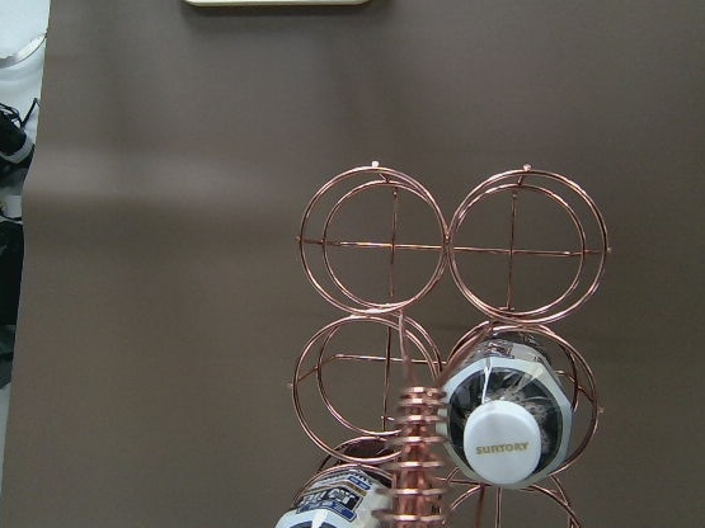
Question: Is the spot at pixel (94, 33) nearer the camera than the spot at pixel (564, 486), or is it the reverse? Answer in a sentence.
Answer: Measured from the camera, the closer of the spot at pixel (94, 33) and the spot at pixel (564, 486) is the spot at pixel (564, 486).

Question: What's the as-the-crow-flies distance from the spot at pixel (588, 451) to the spot at pixel (202, 127)? Answer in a sentence.
Answer: Going straight from the spot at pixel (588, 451) to the spot at pixel (202, 127) covers 481 millimetres.

Question: Estimate how far from the lens the spot at pixel (139, 324) is. Answer in a sentence.
Answer: The distance between the lens and the spot at pixel (139, 324) is 598 millimetres.

Question: Estimate how far from the lens the spot at pixel (315, 61) is. Answer in a sentence.
Answer: The distance between the lens and the spot at pixel (315, 61) is 584 millimetres.

Question: The spot at pixel (315, 61) from the spot at pixel (649, 392), distance? Answer in a sentence.
Answer: A string stretched from the spot at pixel (315, 61) to the spot at pixel (649, 392) would measure 441 millimetres.

